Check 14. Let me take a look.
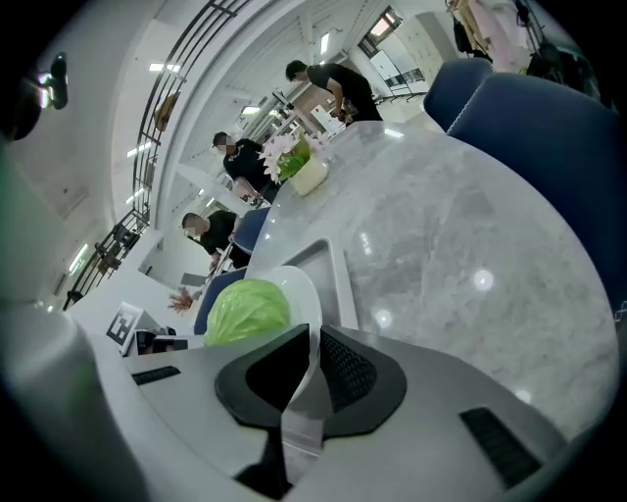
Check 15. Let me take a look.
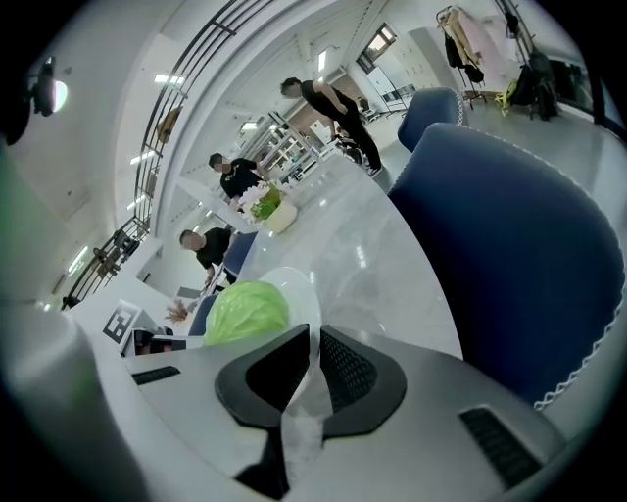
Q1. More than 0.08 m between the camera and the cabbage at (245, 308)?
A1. yes

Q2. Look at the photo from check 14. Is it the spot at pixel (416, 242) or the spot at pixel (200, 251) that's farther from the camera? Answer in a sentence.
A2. Depth comparison of the spot at pixel (416, 242) and the spot at pixel (200, 251): the farther is the spot at pixel (200, 251).

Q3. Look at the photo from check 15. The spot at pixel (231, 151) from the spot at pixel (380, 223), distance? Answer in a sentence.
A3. The 3D distance between the spot at pixel (231, 151) and the spot at pixel (380, 223) comes to 3.00 m.

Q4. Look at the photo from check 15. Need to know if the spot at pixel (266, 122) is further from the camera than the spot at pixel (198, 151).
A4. no

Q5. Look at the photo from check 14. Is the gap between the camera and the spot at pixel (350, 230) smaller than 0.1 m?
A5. no

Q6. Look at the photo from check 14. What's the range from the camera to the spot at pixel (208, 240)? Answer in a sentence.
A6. The z-distance from the camera to the spot at pixel (208, 240) is 1.35 m.

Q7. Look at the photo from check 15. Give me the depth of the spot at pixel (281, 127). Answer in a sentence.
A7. The estimated depth of the spot at pixel (281, 127) from the camera is 1.79 m.

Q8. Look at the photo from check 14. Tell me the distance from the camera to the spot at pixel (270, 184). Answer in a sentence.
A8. The camera is separated from the spot at pixel (270, 184) by 1.73 m.

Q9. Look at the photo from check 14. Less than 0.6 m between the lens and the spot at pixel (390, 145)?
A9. yes

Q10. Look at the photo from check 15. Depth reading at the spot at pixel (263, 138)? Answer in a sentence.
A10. Relative to the camera, the spot at pixel (263, 138) sits at a depth of 2.11 m.

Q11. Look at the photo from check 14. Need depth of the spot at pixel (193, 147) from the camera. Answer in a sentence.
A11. Looking through the camera, the spot at pixel (193, 147) is about 2.07 m away.

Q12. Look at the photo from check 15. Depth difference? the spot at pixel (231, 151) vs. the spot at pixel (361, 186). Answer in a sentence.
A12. Behind the spot at pixel (361, 186), at a greater camera distance, sits the spot at pixel (231, 151), by 1.75 m.

